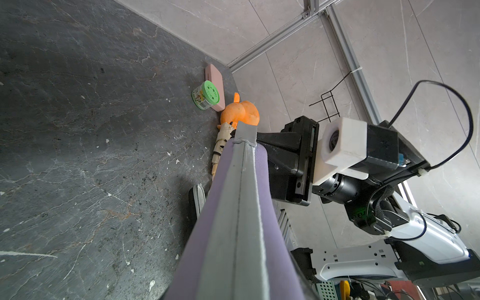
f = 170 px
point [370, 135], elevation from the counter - 12.5 inches
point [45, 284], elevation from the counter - 0.0 inches
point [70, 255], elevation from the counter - 0.0 inches
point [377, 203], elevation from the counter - 12.6 inches
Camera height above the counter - 11.3 inches
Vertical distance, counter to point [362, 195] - 12.1 inches
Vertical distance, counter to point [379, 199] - 12.8 inches
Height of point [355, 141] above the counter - 12.0 inches
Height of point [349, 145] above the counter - 11.9 inches
